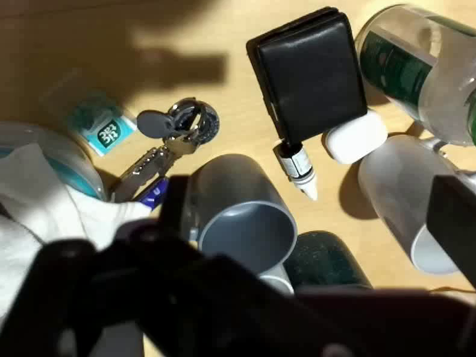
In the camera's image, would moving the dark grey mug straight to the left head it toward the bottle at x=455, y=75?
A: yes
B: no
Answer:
B: no
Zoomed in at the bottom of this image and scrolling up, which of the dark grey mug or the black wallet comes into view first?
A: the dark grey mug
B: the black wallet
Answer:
A: the dark grey mug
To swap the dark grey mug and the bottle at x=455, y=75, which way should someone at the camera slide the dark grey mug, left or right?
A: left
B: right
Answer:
B: right
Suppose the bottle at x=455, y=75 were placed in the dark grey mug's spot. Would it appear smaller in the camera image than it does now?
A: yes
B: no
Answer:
A: yes
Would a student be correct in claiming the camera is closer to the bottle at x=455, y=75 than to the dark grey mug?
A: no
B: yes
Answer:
B: yes
